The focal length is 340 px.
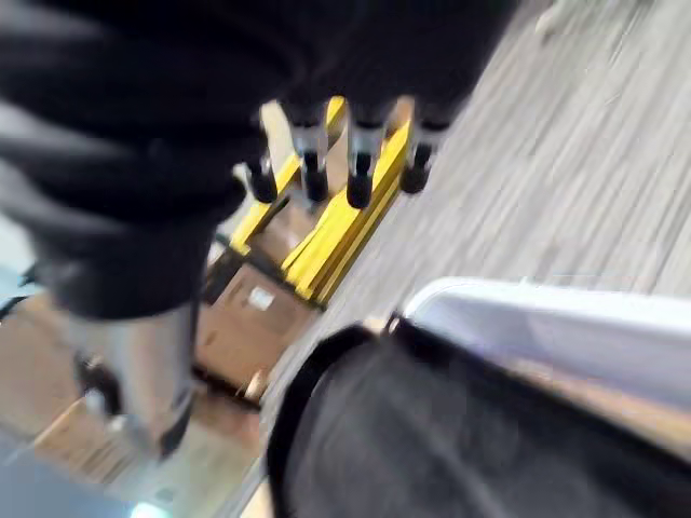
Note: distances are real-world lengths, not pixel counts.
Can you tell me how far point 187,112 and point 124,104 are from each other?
12 millimetres

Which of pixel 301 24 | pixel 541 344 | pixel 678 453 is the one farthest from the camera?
pixel 541 344

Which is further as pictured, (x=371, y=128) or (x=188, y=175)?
(x=371, y=128)

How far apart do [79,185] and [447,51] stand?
0.086 meters

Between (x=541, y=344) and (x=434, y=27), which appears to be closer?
(x=434, y=27)

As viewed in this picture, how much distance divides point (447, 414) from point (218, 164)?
0.682ft

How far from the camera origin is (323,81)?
7.6 cm

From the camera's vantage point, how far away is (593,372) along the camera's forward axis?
0.907 ft

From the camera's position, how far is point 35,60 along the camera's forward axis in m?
0.060

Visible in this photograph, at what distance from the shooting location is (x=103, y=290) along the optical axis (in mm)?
103

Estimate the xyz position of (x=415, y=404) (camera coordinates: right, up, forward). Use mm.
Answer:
(61, -90, 238)

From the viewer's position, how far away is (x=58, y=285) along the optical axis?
0.322 feet

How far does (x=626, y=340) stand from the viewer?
9.05 inches

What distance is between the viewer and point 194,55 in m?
0.065

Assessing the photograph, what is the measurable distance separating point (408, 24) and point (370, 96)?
0.020m

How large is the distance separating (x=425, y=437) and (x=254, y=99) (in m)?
0.221

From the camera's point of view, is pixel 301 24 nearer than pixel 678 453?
Yes

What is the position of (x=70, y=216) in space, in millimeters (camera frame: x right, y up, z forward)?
(-62, 14, 82)

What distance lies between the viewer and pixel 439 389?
235 millimetres

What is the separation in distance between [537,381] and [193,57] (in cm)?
22.7

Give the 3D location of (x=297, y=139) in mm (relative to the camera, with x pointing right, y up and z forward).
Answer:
(-16, 69, 172)

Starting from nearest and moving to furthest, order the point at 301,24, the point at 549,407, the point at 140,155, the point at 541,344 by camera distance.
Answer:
the point at 301,24, the point at 140,155, the point at 549,407, the point at 541,344

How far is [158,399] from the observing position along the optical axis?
0.823ft
